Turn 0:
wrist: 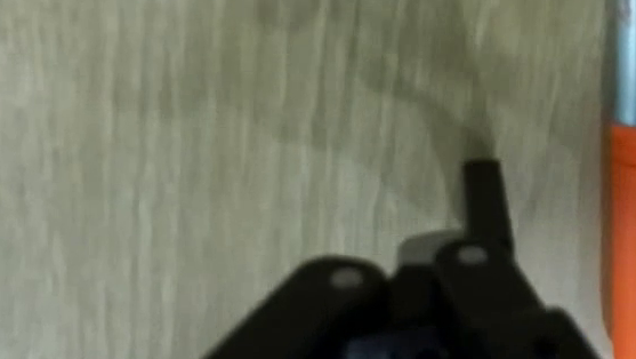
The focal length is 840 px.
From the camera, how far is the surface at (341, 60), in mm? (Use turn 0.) 154
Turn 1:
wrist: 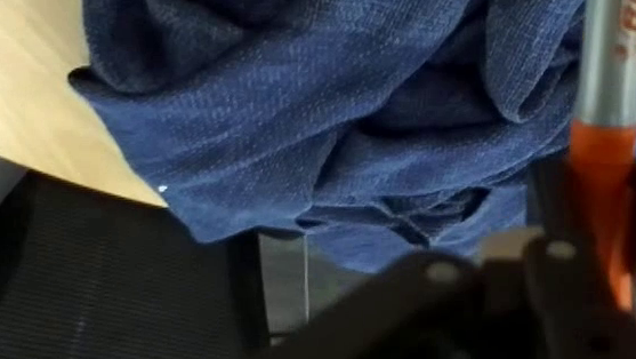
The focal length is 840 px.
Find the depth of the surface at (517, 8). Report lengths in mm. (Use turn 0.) 146
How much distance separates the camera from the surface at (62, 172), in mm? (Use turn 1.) 725
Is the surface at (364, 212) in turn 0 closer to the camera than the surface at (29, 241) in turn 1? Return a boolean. true
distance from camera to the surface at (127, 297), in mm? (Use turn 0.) 183
